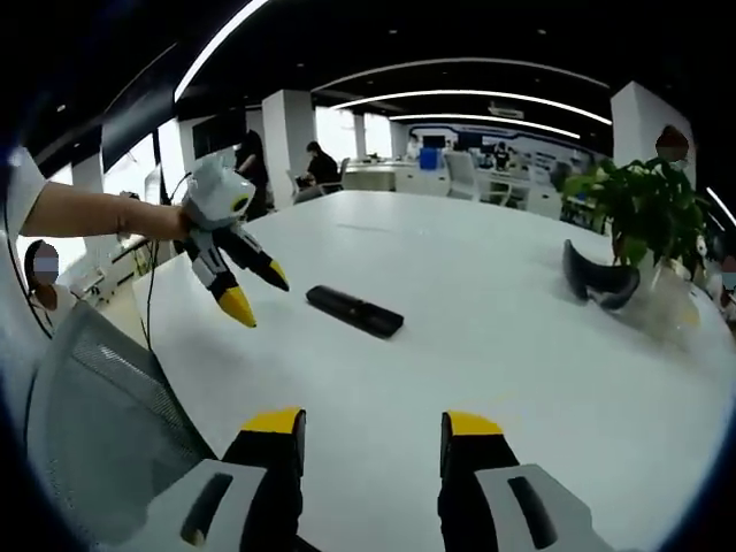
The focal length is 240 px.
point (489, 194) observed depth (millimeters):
2262
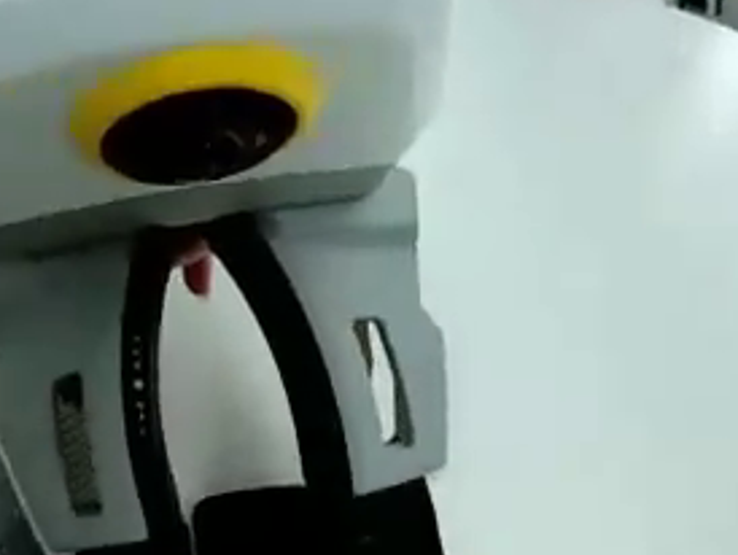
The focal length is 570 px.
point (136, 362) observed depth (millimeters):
108
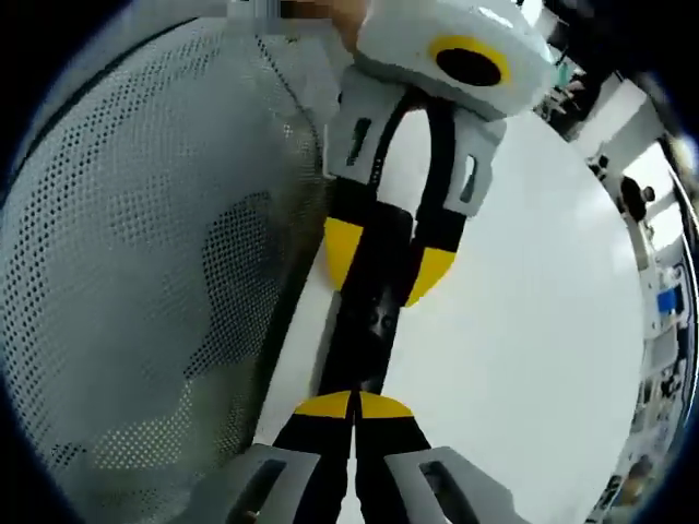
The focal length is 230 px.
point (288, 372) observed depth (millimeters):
133
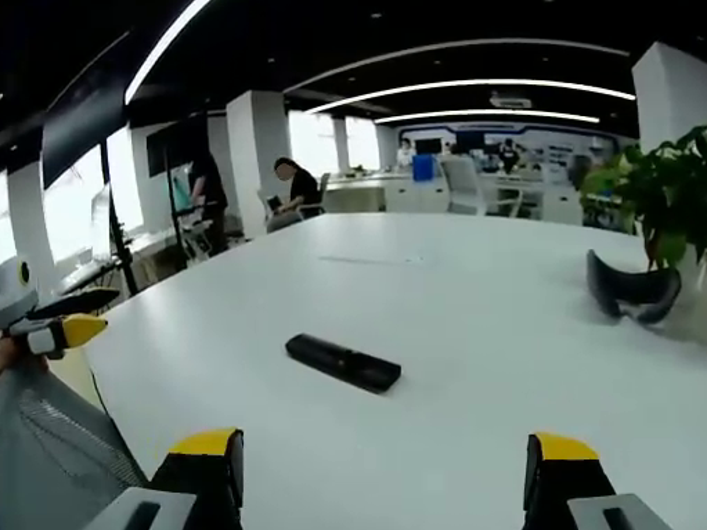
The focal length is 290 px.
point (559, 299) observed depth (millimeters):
379
